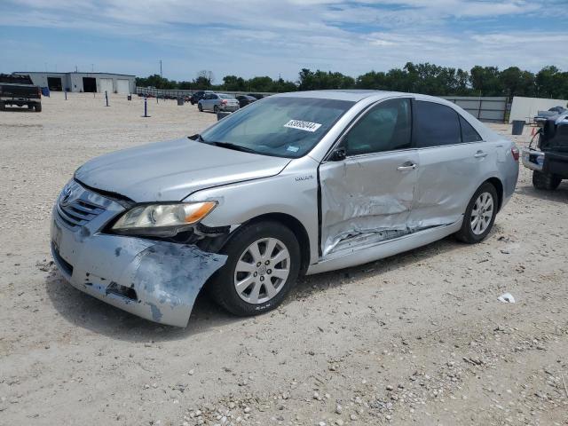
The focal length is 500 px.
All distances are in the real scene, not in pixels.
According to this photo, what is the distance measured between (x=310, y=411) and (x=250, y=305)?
3.58 feet

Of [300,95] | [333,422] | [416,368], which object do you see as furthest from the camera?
[300,95]

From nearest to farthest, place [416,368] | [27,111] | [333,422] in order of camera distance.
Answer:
[333,422] < [416,368] < [27,111]

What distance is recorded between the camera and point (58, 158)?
10.5 m

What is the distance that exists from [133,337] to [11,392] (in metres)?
0.81

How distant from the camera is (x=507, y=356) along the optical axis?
11.3 feet

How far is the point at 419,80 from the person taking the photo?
205 ft

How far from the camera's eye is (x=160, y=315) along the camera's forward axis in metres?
3.27

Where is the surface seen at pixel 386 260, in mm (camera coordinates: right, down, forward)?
(1063, 492, 5211)

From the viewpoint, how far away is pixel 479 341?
364cm

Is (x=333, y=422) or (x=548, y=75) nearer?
(x=333, y=422)

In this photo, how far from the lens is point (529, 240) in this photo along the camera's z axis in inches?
242

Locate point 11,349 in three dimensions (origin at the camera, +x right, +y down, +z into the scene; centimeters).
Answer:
(-173, 86, 319)

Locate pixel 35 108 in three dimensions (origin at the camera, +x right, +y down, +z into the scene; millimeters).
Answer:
(-13885, -5816, 28031)

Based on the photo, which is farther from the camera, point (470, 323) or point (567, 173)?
point (567, 173)

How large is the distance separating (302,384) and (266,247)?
3.48 feet

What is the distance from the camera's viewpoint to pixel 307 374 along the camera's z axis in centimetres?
311

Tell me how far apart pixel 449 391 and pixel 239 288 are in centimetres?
153

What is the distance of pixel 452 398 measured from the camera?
295 centimetres

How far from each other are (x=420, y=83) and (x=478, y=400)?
6086 centimetres

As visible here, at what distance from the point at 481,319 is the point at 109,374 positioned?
110 inches

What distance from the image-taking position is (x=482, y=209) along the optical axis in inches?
227

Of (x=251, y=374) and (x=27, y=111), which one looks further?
(x=27, y=111)
